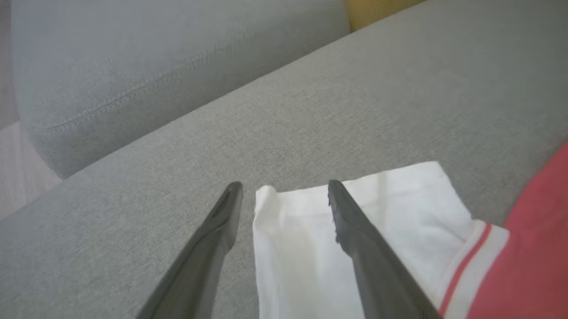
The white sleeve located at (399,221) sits 12.6 cm from the camera.
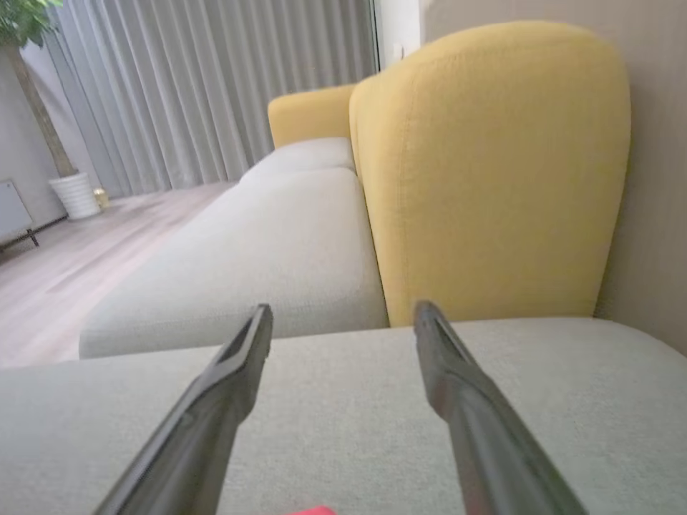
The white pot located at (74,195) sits 302.6 cm from the camera.
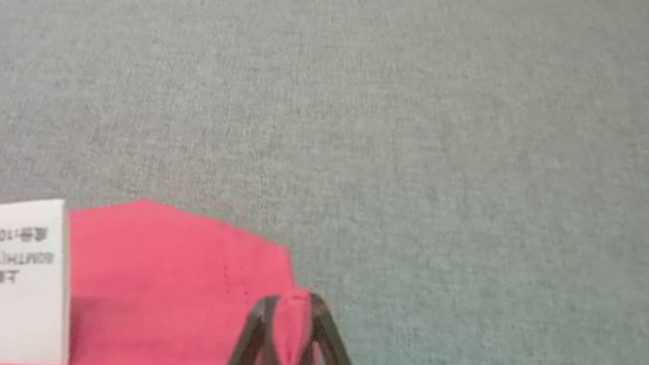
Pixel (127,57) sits 23.1 cm from the camera.
